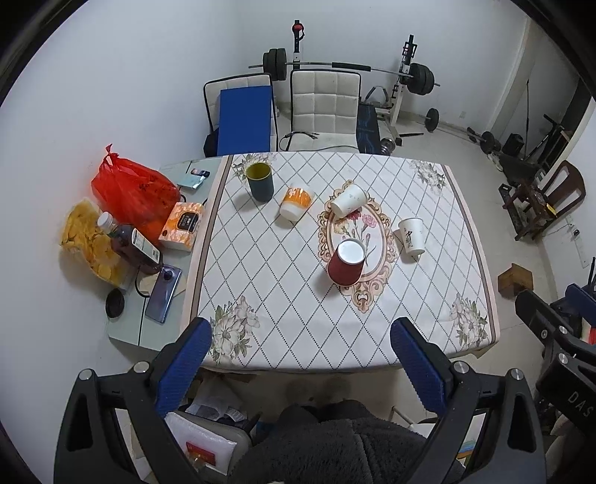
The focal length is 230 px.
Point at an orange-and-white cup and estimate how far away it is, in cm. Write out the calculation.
Pixel: (296, 203)
Opposite edges: (287, 219), (305, 184)
Size in the image = √((305 − 287)² + (219 − 184)²) = 39 px
Real size ≈ 10.4 cm
Depth = focal length × real size ÷ size in the image = 230 × 10.4 ÷ 39 = 61.3 cm
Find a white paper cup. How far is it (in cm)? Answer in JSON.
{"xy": [348, 200], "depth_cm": 58.1}
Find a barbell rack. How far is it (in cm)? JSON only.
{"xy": [404, 75], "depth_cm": 138.9}
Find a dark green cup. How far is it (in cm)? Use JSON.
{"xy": [260, 181], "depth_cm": 57.1}
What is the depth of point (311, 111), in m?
1.16
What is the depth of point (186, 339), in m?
0.09
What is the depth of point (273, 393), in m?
1.01
